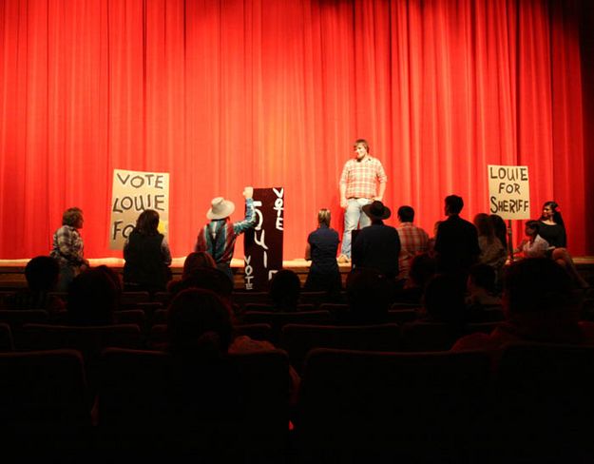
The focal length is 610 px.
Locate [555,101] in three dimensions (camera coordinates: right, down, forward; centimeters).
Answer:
(443, -224, 1045)

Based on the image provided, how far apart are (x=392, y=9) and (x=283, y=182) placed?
10.9 ft

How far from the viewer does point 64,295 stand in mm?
4508

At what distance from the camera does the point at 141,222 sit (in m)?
5.48

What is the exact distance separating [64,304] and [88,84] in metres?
6.05

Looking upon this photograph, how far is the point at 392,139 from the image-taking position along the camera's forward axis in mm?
9938

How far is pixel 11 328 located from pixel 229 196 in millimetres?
6248

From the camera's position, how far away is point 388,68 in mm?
9875

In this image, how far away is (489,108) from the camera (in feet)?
33.2

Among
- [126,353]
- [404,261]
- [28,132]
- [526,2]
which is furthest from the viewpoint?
[526,2]

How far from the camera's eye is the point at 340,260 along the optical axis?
8.49 metres

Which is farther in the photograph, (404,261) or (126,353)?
(404,261)

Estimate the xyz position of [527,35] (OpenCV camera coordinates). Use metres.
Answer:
(3.91, -3.32, 10.33)

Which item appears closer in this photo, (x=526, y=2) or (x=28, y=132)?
(x=28, y=132)

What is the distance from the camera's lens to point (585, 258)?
9766mm

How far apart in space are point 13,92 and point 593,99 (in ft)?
30.7

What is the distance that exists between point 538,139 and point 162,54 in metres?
6.30

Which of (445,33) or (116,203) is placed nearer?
(116,203)

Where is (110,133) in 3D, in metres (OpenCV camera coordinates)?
(-2.75, -1.45, 9.00)

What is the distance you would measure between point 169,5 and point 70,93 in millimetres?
1990

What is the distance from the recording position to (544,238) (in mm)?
7199

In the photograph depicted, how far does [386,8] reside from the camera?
32.4ft

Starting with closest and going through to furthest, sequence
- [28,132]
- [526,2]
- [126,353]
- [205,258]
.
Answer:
[126,353]
[205,258]
[28,132]
[526,2]
